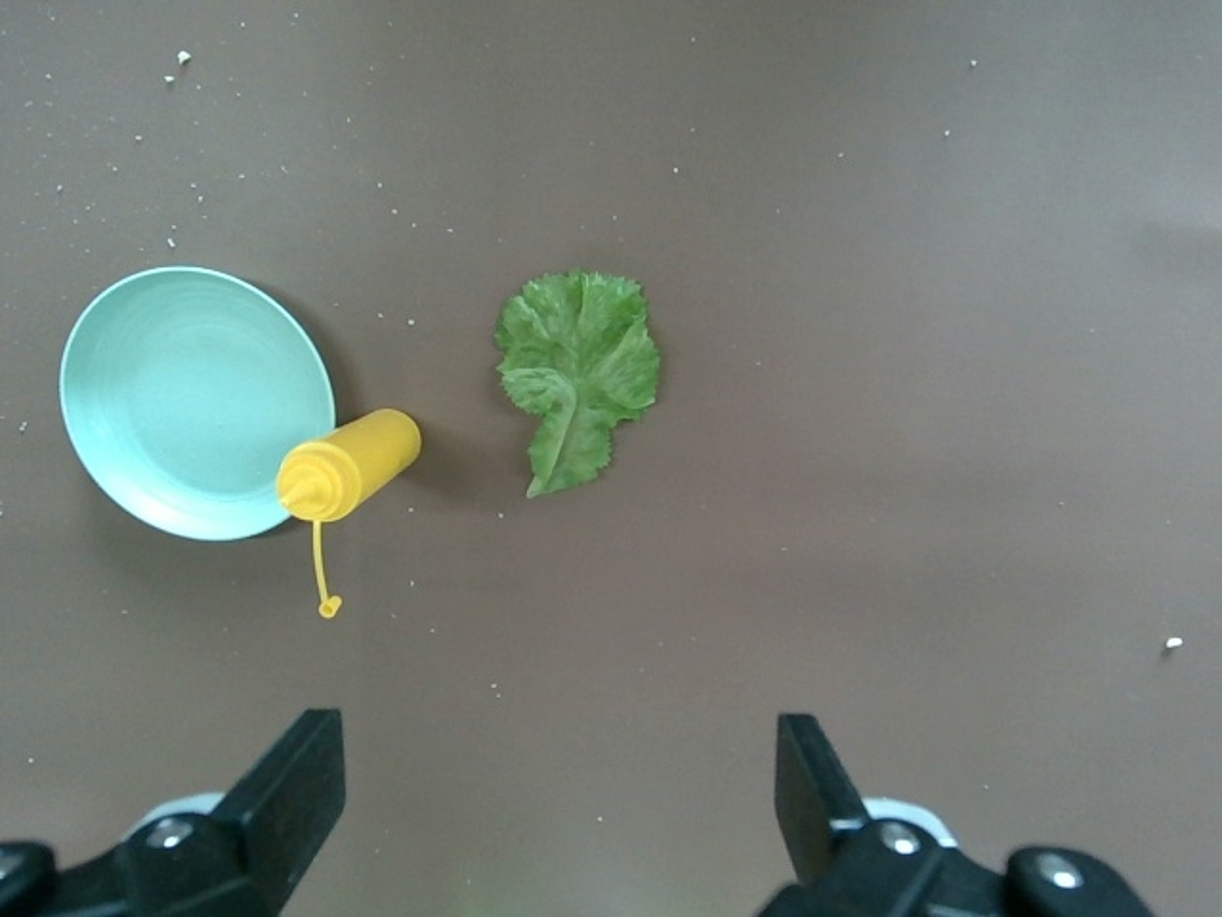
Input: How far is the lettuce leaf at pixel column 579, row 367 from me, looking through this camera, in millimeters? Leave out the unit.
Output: 531
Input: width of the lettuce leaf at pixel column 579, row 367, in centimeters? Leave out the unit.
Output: 11
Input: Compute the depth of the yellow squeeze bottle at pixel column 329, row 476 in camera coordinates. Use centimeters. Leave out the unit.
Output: 40
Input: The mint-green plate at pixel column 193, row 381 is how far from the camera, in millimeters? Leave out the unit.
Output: 542
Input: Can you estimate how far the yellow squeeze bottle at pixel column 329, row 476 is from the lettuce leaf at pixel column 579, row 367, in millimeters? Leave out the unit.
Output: 197
